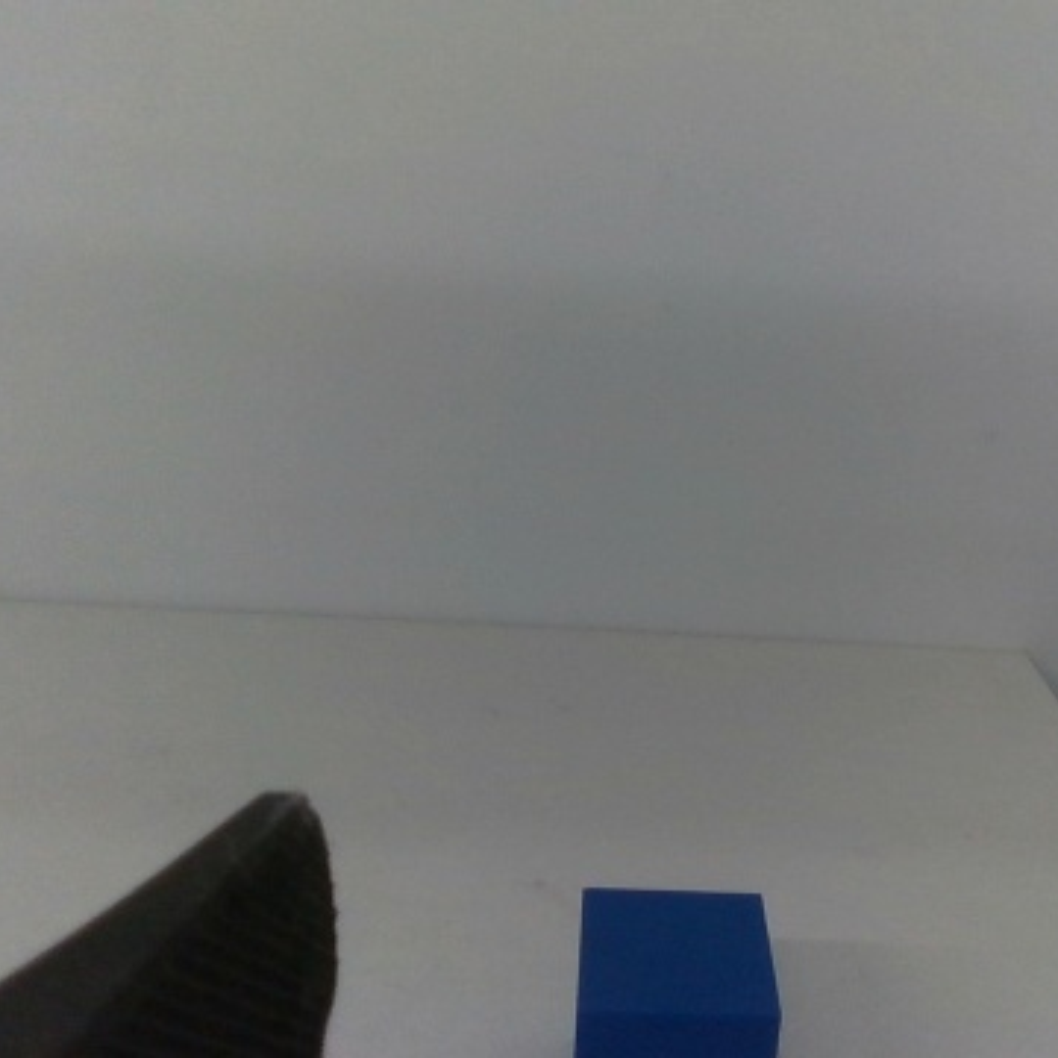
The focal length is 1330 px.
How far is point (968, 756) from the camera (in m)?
0.573
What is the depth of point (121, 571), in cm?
65.9
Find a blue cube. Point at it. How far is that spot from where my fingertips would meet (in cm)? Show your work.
Where the fingertips would meet: at (746, 881), depth ≈ 11.9 cm
Blue cube: at (674, 971), depth ≈ 33.9 cm
Ahead = object depth − fingertip depth = 33.9 − 11.9 = 22.0 cm
Right of the fingertips ≈ -0.6 cm
Down from the fingertips ≈ 8.1 cm
Straight-line distance = √(ahead² + right² + down²) = √(22.0² + (-0.6)² + 8.1²) = 23.5 cm
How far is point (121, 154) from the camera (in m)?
0.597
